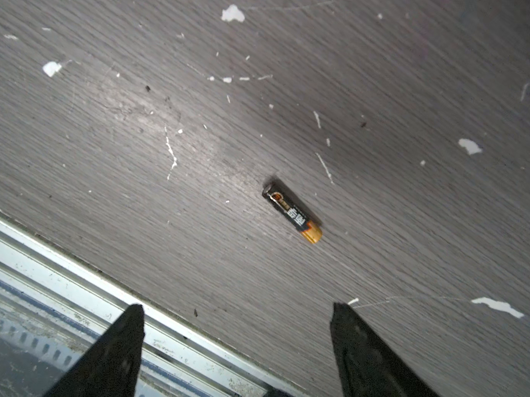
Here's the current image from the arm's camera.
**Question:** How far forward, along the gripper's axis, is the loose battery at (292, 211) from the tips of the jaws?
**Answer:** 6 cm

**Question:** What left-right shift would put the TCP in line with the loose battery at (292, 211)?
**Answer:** right: 3 cm

